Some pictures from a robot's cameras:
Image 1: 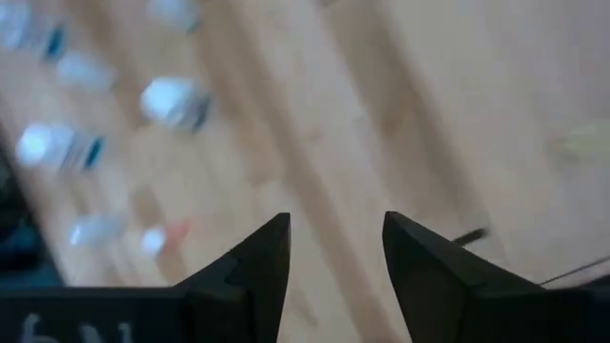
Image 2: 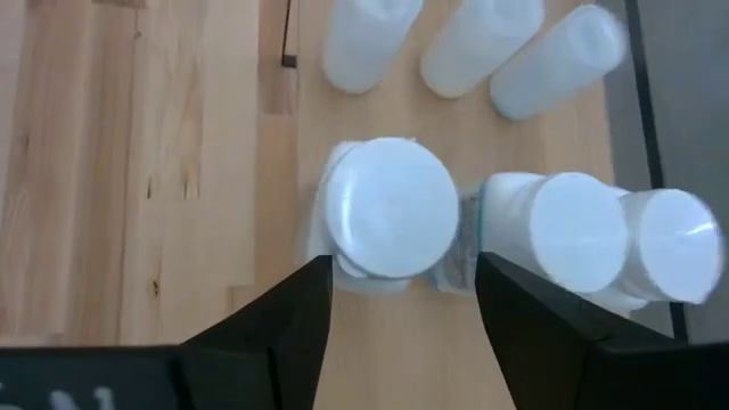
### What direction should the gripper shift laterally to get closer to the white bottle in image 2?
right

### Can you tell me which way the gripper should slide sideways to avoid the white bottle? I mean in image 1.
right

